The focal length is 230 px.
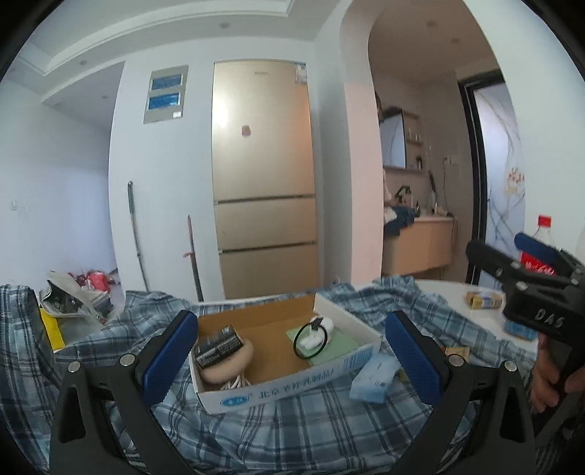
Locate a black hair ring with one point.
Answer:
[310,338]

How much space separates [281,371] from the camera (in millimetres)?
268

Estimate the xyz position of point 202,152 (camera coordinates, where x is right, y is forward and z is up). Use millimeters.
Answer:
(-644, 1419, 674)

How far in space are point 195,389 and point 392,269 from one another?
1.53 meters

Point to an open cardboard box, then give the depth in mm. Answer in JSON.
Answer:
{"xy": [293, 380], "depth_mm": 214}

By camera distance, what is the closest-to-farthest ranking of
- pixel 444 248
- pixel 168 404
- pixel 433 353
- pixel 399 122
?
pixel 433 353, pixel 168 404, pixel 444 248, pixel 399 122

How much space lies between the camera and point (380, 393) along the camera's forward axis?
0.602 feet

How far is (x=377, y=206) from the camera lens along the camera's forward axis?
4.382ft

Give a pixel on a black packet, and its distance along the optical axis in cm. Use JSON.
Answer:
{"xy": [219, 345], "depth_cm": 24.3}

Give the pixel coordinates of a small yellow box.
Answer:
(483, 300)

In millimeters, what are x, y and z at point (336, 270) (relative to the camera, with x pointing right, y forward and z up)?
(317, 1604, -173)

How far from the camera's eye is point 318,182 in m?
1.68

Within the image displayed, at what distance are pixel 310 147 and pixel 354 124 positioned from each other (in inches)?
14.93

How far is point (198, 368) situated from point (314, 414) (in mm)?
150

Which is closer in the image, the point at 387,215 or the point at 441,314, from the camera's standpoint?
the point at 441,314

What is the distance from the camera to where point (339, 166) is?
1396 millimetres

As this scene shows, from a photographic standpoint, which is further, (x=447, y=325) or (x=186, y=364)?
(x=447, y=325)

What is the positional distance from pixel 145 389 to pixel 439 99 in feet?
8.53

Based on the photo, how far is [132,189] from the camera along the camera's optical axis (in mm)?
1328

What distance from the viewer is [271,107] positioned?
100.4 centimetres

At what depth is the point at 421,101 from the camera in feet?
5.63

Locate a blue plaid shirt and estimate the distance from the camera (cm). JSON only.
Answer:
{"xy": [293, 424], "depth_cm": 18.1}
